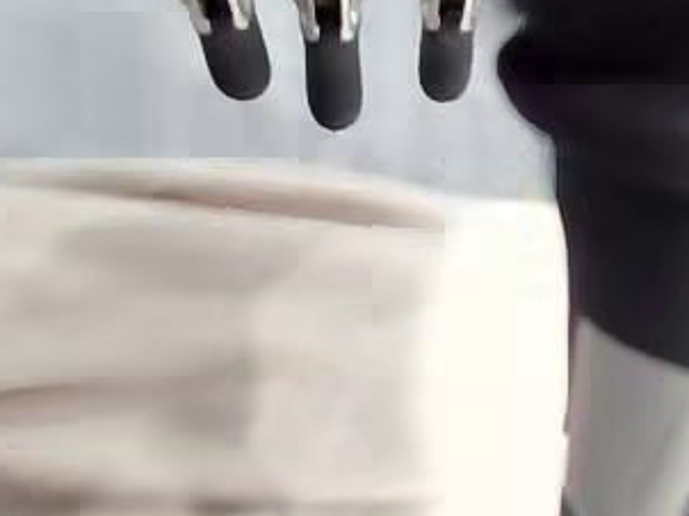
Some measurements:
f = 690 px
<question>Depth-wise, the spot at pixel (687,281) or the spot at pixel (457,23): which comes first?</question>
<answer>the spot at pixel (687,281)</answer>
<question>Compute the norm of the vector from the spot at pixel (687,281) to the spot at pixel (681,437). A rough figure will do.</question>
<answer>2 centimetres</answer>
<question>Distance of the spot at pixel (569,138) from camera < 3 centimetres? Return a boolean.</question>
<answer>false</answer>
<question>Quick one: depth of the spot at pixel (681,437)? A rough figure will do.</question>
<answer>7 centimetres</answer>
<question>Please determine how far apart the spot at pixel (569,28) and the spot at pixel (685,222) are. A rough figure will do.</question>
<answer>2 centimetres</answer>
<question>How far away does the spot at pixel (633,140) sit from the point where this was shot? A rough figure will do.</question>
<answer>6 centimetres</answer>
